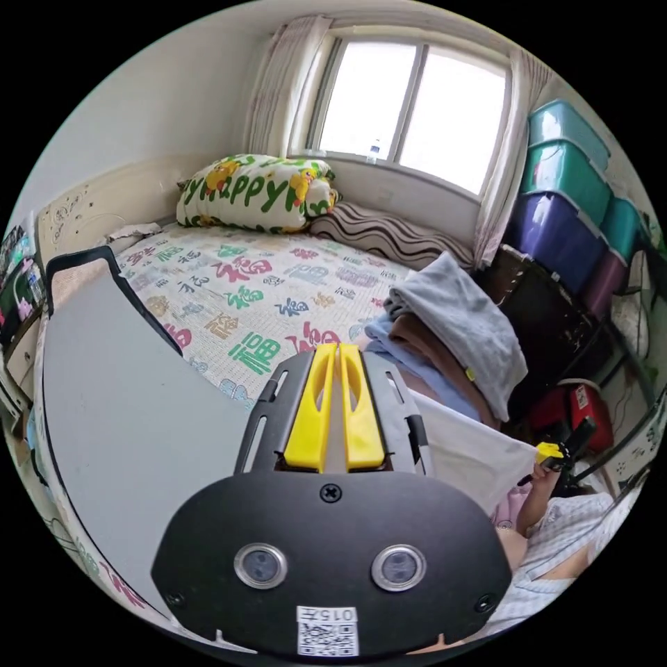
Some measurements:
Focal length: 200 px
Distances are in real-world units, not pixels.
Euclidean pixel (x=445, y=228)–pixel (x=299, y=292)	1.258 m
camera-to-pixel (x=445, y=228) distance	1.169 m
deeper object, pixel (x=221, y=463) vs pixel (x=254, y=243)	pixel (x=254, y=243)
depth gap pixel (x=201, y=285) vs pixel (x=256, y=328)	0.095 m
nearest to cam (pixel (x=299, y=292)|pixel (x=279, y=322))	pixel (x=279, y=322)
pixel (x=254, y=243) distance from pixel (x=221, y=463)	1.057 m
